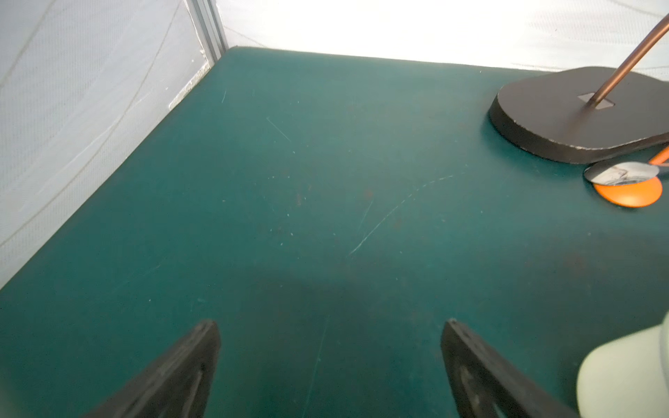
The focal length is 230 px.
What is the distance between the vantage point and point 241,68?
35.6cm

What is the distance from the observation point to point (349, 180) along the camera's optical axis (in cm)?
21.8

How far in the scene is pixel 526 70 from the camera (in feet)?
1.112

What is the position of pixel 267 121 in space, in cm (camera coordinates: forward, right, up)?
(27.4, -7.6, 9.0)

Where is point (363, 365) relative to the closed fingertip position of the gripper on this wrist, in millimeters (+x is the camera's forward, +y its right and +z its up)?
(40, 18, -38)

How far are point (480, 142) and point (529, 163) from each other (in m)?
0.047

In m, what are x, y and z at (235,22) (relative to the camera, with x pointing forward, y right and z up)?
(0.382, -0.157, 0.277)

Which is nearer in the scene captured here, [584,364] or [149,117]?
[584,364]

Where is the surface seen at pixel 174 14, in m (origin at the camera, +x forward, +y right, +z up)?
(0.330, -0.223, 0.251)

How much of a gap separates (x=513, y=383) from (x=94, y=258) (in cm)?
25.9

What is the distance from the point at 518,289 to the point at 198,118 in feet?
1.143

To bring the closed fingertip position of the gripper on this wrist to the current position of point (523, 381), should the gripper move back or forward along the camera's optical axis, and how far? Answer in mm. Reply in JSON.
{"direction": "back", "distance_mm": 28}

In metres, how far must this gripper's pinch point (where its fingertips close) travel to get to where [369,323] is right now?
0.062

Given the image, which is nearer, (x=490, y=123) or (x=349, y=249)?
(x=349, y=249)

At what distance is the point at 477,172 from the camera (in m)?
0.221

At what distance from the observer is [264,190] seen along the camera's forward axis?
0.701 feet

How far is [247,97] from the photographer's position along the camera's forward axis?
308 millimetres

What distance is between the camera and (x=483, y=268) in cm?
16.7

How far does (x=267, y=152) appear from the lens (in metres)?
0.243

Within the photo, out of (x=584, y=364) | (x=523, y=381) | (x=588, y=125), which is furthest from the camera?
(x=588, y=125)

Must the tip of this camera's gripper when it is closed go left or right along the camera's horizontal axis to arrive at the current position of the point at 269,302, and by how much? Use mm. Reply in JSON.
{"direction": "left", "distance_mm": 42}

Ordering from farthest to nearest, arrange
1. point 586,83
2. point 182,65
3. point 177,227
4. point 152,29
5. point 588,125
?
point 182,65
point 152,29
point 586,83
point 588,125
point 177,227

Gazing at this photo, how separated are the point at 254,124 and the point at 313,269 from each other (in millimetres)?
182

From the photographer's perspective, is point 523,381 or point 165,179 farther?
point 165,179

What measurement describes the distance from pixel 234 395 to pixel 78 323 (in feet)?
0.384

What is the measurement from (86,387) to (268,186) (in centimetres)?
16.1

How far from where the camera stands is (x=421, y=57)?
363 millimetres
